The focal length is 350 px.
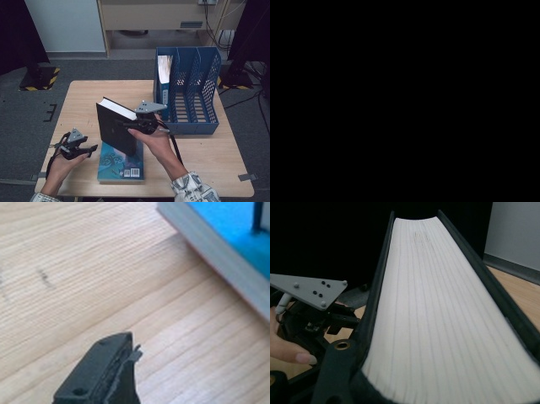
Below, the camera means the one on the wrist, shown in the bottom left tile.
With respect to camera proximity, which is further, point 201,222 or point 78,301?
point 78,301

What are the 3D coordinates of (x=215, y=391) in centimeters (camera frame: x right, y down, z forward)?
(3.5, 3.8, 14.5)

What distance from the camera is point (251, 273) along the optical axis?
0.455 ft

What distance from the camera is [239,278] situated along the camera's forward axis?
14.7 cm

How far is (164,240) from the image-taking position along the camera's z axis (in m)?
0.200

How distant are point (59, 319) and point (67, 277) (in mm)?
26

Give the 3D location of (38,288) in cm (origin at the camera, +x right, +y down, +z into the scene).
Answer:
(-4.8, -0.7, 19.1)

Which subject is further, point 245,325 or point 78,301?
point 78,301

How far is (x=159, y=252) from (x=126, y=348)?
0.108 m

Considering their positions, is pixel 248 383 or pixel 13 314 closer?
pixel 248 383

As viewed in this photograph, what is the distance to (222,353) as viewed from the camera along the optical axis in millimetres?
155

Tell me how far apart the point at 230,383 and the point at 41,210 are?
15.3cm

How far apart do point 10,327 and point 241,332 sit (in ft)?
0.361

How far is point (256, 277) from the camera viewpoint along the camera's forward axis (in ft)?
0.449

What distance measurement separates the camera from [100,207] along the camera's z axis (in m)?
0.222

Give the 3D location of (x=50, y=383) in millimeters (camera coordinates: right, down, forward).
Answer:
(-36, 36, 158)

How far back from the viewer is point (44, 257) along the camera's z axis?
20.3 centimetres

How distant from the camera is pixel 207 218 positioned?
0.502 feet

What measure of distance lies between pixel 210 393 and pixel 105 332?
57mm

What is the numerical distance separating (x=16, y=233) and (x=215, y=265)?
11.9cm

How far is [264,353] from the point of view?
15.2cm
